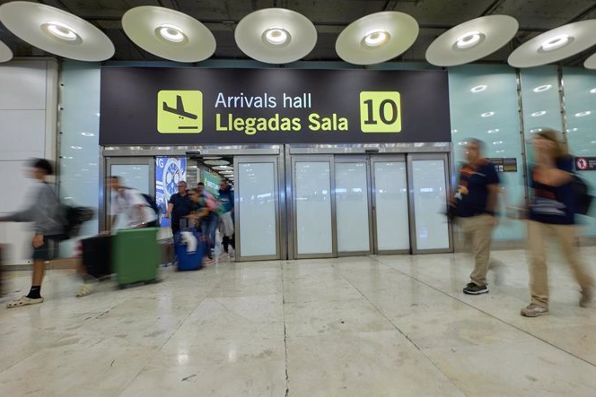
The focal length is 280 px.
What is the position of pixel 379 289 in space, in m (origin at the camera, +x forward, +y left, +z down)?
(3.21, -0.95, 1.07)

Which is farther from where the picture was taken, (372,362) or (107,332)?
(107,332)

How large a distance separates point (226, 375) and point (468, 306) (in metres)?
2.29

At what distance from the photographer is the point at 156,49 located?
3980 mm

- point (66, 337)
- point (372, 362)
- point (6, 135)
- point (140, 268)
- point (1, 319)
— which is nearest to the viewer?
point (372, 362)

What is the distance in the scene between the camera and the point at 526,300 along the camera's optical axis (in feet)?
8.92

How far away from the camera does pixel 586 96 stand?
20.1ft

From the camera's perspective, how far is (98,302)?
3.05 meters

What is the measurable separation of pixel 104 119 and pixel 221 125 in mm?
2205

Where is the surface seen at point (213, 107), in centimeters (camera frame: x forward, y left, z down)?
(549, 168, -182)

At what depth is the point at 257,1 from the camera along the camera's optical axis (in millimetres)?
4920

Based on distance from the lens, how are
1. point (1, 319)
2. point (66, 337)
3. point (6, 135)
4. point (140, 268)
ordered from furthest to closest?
1. point (6, 135)
2. point (140, 268)
3. point (1, 319)
4. point (66, 337)

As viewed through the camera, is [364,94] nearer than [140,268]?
No

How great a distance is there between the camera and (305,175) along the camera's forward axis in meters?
5.62

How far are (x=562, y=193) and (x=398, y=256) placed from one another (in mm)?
3379

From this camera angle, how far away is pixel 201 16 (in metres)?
5.22

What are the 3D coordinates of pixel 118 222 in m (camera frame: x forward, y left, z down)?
(5.20, 3.39, 0.46)

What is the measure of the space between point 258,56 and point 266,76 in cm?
147

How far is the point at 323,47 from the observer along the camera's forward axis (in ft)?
20.2

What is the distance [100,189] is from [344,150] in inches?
189

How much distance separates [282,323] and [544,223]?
2441mm

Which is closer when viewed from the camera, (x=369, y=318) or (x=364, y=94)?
(x=369, y=318)

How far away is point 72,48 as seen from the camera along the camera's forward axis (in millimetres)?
3950
